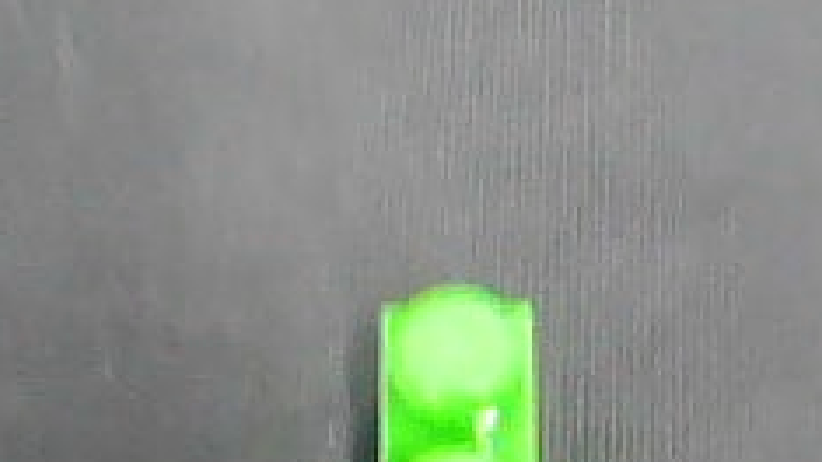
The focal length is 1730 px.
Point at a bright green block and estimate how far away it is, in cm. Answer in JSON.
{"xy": [456, 341], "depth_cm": 33.0}
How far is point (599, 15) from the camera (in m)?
0.418
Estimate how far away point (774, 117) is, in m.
0.408
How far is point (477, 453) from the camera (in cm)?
32.8
